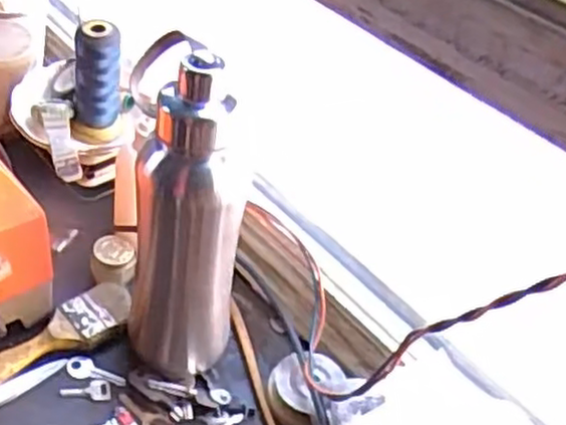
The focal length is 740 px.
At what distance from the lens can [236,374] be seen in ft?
2.06

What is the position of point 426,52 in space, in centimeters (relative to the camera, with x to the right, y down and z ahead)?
(8.3, -9.6, 45.6)

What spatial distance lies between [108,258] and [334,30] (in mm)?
282

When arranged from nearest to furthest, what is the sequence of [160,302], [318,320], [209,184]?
1. [209,184]
2. [160,302]
3. [318,320]

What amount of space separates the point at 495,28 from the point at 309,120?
353 millimetres

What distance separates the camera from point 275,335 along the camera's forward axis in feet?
2.15

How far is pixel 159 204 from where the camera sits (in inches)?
20.22

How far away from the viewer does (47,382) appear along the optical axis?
57.5cm

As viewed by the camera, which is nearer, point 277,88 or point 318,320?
point 318,320

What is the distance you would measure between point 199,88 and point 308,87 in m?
0.25

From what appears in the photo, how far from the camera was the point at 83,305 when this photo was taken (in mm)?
614

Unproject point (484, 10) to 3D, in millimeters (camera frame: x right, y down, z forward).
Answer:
(107, -110, 417)

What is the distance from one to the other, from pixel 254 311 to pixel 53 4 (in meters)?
0.47

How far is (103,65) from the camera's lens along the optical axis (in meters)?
0.65

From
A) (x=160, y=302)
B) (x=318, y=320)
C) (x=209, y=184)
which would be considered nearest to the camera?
(x=209, y=184)

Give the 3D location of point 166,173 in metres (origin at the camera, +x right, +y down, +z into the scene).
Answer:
(-0.078, -0.026, 0.490)

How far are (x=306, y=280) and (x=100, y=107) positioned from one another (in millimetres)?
248

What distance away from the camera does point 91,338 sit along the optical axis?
604 mm

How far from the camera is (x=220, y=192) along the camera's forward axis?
500 mm

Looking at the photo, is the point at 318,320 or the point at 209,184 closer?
the point at 209,184

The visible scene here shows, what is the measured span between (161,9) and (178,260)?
0.33 metres

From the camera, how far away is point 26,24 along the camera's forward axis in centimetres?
74.0

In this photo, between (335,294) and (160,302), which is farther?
(335,294)
